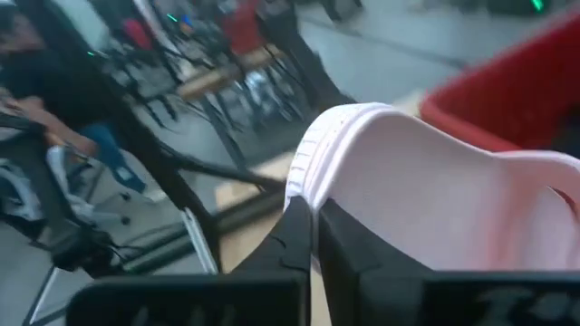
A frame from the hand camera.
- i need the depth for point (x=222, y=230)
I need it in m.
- ~0.669 m
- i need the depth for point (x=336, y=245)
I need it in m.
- ~0.074 m
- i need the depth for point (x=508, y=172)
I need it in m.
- ~0.166 m
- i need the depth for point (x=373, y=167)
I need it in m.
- ~0.138 m
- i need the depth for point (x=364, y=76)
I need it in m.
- ~3.085 m
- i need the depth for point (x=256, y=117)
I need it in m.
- ~2.892 m
